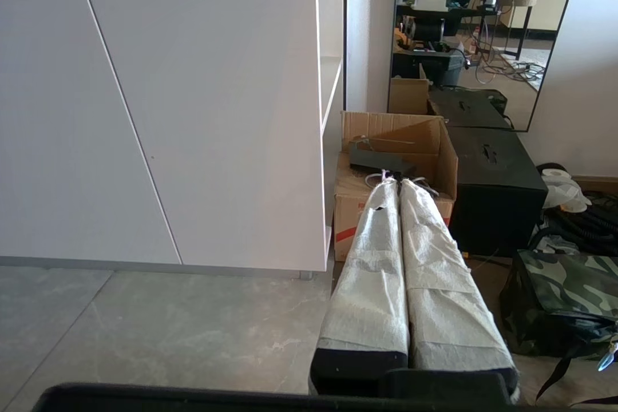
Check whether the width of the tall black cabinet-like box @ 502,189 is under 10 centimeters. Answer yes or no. no
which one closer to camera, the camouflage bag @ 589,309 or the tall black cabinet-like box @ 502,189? the camouflage bag
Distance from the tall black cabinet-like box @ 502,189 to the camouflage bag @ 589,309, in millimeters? 352 millimeters
